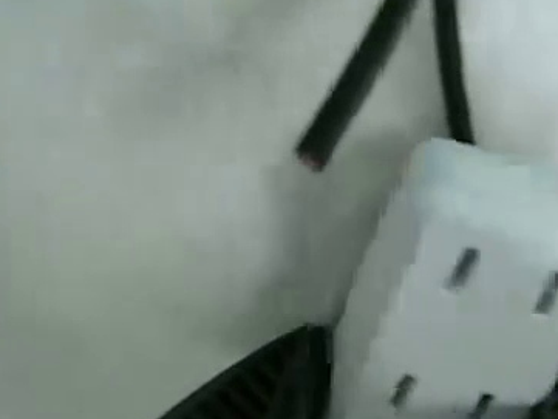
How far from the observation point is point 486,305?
0.099 meters

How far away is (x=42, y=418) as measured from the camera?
136mm

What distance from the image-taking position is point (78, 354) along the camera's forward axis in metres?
0.130

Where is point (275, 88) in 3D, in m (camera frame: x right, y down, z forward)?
(0.000, -0.018, 0.110)

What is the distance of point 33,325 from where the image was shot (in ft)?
0.423

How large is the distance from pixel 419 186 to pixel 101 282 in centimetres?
5.9

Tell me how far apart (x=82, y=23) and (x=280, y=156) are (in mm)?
34

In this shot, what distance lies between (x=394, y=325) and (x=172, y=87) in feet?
0.162

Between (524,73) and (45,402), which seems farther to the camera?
(45,402)

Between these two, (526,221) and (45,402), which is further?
(45,402)

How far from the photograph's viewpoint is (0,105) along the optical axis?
0.378ft

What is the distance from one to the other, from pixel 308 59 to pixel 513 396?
0.200 ft

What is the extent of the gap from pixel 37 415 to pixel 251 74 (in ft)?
0.251

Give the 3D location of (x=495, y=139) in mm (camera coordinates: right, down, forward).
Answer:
(34, -11, 109)

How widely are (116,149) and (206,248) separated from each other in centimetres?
2.1

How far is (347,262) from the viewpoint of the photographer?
11.9 cm

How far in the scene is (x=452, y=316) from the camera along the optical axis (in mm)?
100

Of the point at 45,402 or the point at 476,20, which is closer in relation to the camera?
the point at 476,20

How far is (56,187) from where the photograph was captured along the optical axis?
0.390ft

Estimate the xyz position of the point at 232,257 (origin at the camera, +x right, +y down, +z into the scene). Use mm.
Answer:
(-8, 8, 120)

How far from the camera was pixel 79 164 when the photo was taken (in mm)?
117
